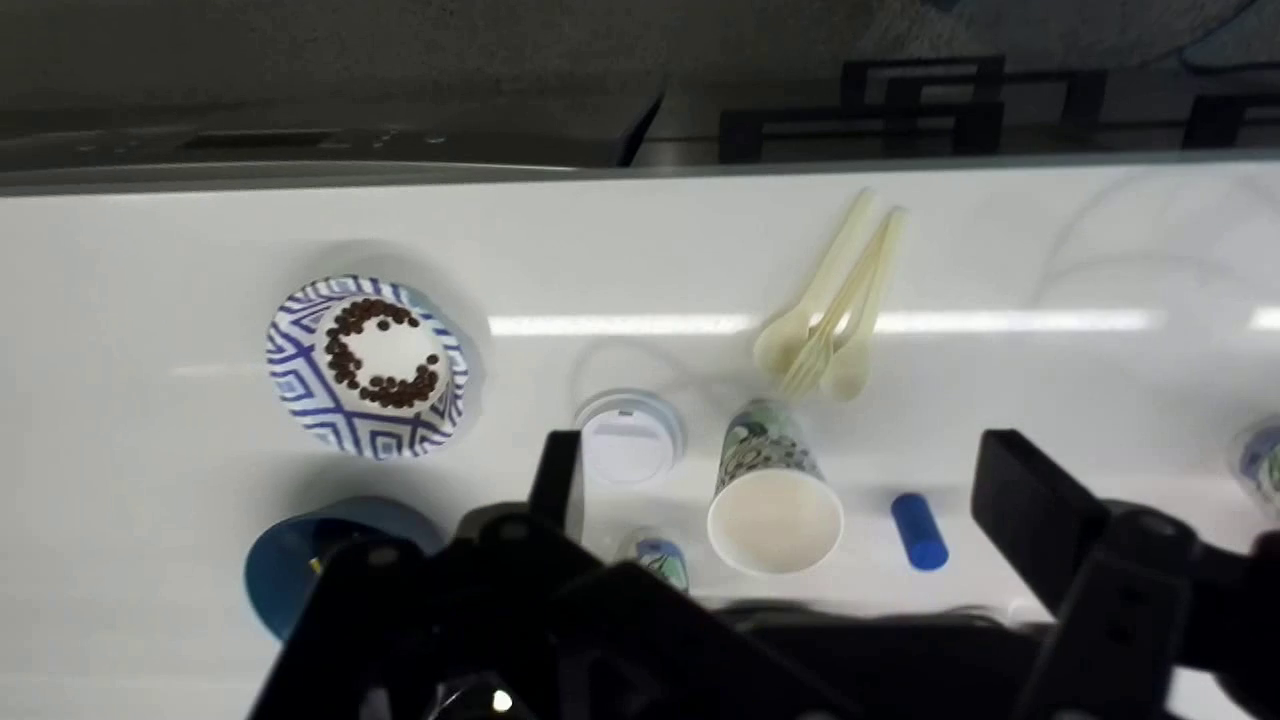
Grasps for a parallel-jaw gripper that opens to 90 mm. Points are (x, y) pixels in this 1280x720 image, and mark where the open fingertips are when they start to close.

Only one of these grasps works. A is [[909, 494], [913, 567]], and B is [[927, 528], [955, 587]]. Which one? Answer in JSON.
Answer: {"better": "A", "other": "finger_hits_object"}

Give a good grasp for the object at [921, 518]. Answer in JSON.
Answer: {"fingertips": [[886, 540], [951, 521]]}

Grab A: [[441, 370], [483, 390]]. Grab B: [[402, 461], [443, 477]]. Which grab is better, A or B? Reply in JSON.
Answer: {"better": "A", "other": "misses"}

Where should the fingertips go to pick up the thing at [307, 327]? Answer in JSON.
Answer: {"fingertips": [[291, 264], [356, 339]]}

